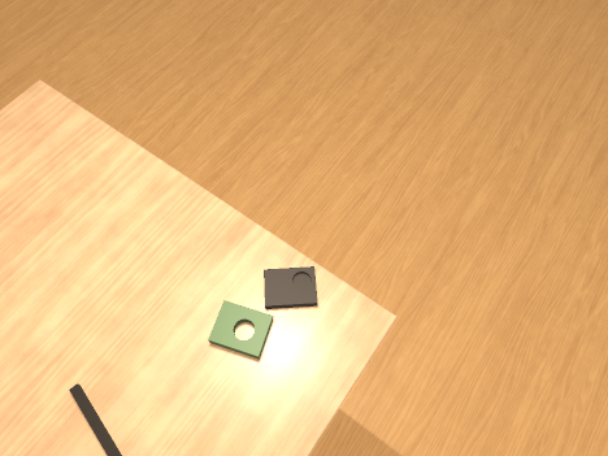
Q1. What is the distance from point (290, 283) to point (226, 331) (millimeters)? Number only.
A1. 120

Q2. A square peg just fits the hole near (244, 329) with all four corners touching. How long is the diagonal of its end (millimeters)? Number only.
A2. 32

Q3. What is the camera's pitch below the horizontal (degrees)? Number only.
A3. 64

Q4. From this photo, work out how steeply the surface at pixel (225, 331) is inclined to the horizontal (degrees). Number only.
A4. 0

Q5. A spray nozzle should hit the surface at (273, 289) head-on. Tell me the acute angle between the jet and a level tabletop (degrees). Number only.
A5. 90

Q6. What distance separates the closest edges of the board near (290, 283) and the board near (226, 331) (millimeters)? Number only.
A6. 11

